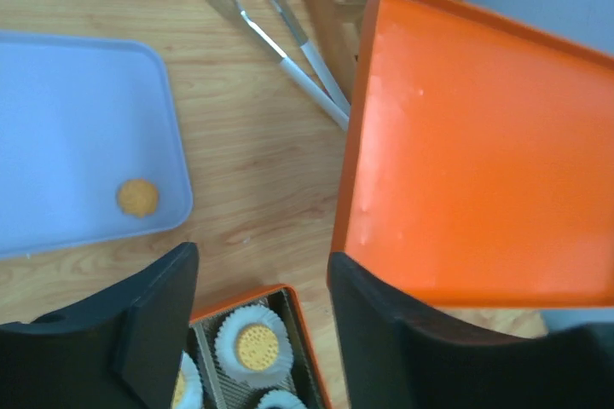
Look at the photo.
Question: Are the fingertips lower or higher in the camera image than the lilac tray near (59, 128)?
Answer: lower

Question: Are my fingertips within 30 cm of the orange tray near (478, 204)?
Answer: yes

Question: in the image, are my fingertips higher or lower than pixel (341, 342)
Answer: higher

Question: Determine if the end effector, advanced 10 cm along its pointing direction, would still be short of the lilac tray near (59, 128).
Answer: yes

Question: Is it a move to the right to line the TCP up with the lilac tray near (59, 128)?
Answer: no

